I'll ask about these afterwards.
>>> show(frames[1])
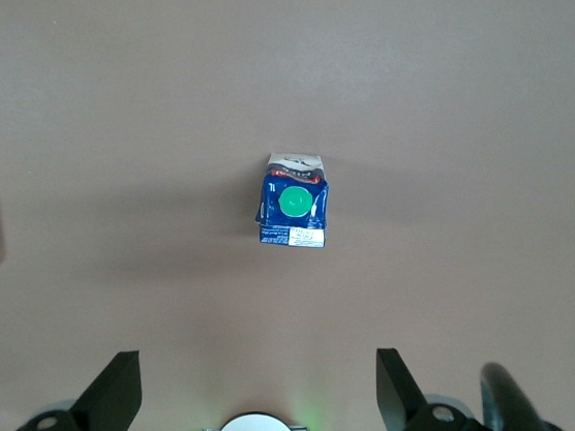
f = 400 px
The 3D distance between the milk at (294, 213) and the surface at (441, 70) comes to 34.6 cm.
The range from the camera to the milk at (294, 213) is 42.1 cm.
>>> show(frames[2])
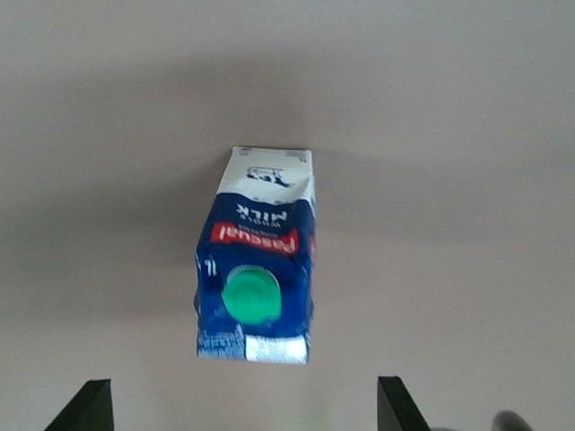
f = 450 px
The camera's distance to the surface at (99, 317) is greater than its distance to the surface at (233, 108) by 9.9 cm.
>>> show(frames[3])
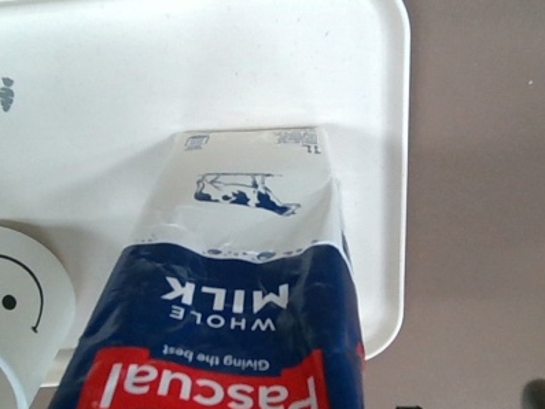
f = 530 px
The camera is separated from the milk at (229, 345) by 13.0 cm.
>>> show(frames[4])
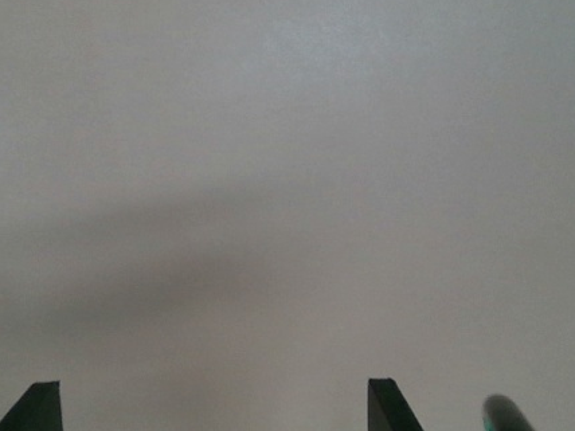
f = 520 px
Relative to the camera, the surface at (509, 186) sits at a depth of 63.9 cm.
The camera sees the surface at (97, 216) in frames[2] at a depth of 46.2 cm.
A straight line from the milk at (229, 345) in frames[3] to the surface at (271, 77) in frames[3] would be 16.0 cm long.
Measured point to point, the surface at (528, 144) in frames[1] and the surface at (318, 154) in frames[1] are 32.5 cm apart.
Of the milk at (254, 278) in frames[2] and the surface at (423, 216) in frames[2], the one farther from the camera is the surface at (423, 216) in frames[2].
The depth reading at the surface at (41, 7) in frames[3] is 24.6 cm.
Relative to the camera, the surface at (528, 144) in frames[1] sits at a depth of 61.1 cm.
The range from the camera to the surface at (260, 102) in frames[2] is 41.4 cm.
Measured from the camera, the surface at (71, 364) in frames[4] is 65.0 cm away.
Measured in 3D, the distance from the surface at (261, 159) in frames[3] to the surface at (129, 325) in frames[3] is 11.3 cm.
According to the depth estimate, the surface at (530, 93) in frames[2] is 41.0 cm from the camera.
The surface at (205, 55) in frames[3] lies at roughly 25.4 cm from the camera.
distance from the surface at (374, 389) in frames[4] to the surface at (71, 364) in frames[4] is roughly 60.8 cm
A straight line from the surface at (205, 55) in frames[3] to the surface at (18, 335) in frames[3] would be 15.6 cm long.
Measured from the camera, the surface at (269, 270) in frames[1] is 65.4 cm away.
